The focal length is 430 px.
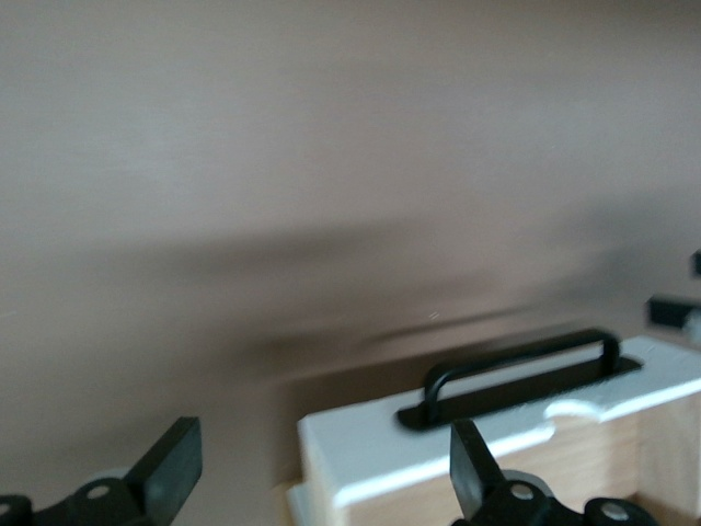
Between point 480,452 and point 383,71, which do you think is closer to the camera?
point 480,452

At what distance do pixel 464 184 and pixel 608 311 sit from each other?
276mm

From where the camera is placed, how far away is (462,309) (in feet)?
1.480

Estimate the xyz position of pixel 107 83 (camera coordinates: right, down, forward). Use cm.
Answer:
(-17.8, -13.3, 30.4)

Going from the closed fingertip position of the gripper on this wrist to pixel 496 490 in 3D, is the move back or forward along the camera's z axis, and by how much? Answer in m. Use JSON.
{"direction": "back", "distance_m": 0.058}

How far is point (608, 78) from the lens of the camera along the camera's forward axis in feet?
1.533

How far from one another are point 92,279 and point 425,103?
1.050 ft

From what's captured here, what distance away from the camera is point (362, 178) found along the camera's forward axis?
385 mm

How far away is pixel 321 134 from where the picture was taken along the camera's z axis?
36.5 centimetres

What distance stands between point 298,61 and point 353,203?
0.126m

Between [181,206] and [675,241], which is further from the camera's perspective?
[675,241]

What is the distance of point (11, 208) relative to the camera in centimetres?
29.7

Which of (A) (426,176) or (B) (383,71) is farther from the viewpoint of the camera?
(A) (426,176)

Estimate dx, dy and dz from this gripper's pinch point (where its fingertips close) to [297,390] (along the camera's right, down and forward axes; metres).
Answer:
(-0.043, 0.054, 0.236)

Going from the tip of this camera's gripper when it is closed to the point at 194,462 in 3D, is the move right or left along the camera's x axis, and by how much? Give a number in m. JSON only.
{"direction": "left", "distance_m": 0.044}

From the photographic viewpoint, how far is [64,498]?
34.3 centimetres

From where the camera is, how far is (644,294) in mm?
553

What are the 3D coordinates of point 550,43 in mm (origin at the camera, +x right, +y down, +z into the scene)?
(202, -231, 432)

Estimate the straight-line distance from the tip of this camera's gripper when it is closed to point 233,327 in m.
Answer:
0.225

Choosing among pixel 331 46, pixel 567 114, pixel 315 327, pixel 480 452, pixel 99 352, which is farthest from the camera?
pixel 567 114

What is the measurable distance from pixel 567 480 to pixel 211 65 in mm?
458

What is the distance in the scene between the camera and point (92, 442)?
0.343 meters

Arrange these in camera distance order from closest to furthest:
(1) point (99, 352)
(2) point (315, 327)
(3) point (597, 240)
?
(1) point (99, 352)
(2) point (315, 327)
(3) point (597, 240)

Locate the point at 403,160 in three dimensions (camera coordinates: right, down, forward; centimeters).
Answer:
(4.6, -10.0, 39.7)

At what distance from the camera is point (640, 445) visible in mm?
393

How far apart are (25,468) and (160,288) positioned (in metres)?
0.172

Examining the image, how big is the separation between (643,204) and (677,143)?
0.290ft
